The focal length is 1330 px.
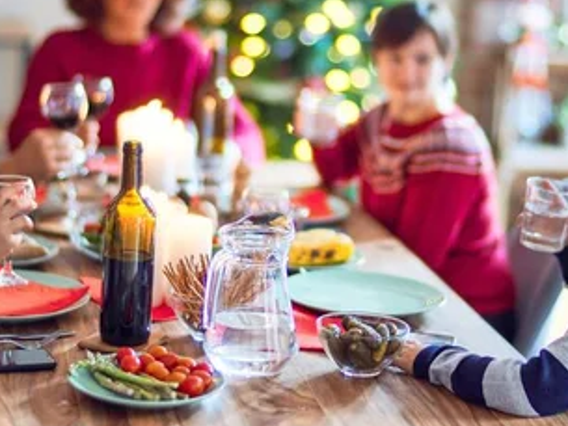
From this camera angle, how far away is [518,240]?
2.72m

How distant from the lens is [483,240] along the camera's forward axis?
2.73m

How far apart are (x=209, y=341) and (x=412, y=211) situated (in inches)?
41.3

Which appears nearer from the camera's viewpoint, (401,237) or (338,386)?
(338,386)

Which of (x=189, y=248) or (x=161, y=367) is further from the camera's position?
(x=189, y=248)

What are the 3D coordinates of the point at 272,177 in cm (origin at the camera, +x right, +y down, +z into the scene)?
(-3, -9, 323)

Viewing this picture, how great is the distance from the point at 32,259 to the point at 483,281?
0.94 meters

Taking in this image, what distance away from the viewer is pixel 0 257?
1.85 meters

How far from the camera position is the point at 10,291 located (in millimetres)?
2026

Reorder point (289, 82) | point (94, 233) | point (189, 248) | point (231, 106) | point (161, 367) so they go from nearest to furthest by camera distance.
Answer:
point (161, 367)
point (189, 248)
point (94, 233)
point (231, 106)
point (289, 82)

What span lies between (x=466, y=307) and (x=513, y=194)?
3.40 meters

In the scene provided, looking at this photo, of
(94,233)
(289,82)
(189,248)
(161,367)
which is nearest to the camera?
(161,367)

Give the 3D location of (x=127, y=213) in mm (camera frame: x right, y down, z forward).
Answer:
(-212, 0, 1806)

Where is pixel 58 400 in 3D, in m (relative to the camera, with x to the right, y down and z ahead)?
(-0.27, 0.23, 1.60)

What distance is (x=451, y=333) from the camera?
1.97 m

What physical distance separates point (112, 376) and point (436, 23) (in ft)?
4.66

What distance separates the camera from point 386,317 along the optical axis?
6.02 feet

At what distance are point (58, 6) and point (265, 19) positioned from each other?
94cm

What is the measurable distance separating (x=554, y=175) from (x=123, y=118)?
3073 mm

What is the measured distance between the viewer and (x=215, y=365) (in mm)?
1744

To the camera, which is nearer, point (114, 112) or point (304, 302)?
point (304, 302)

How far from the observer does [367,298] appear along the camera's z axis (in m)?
2.10

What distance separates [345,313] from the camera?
1998 millimetres
